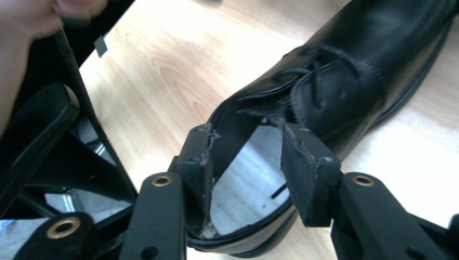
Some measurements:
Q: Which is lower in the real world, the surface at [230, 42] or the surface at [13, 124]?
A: the surface at [230, 42]
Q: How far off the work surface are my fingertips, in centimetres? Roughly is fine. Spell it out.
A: twelve centimetres
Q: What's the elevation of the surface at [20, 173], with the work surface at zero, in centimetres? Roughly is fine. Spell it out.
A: five centimetres
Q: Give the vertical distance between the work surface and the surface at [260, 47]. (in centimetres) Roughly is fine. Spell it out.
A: zero centimetres
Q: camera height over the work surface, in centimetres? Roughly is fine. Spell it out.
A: twenty-two centimetres
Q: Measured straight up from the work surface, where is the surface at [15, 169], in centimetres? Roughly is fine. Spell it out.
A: six centimetres
